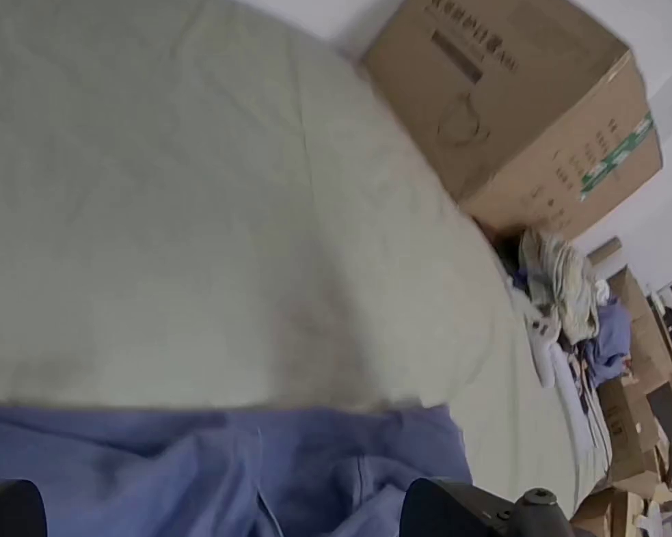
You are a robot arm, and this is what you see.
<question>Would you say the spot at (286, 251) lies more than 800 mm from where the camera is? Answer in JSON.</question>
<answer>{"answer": false}</answer>
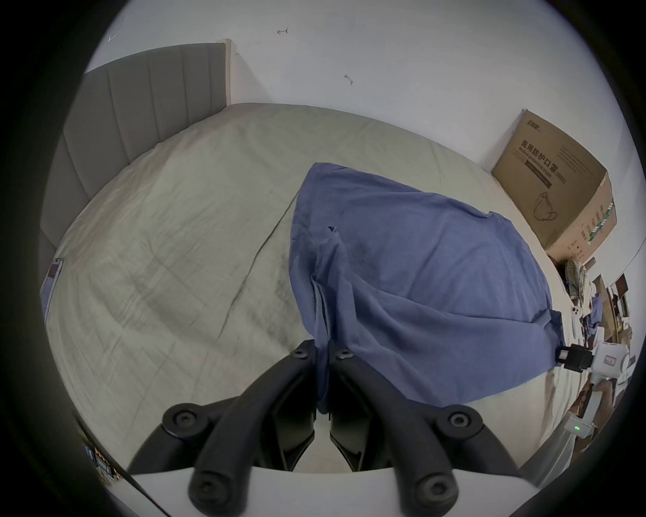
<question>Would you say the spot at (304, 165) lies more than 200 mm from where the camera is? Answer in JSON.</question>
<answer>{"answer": true}</answer>
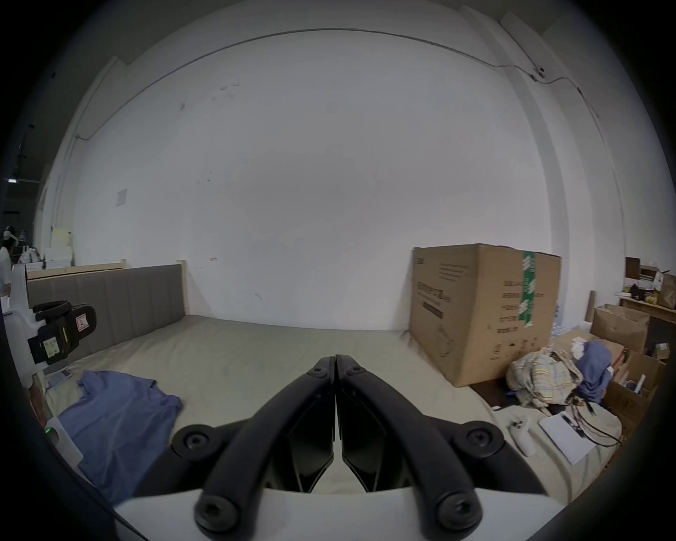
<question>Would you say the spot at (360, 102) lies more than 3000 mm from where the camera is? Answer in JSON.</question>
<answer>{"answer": false}</answer>
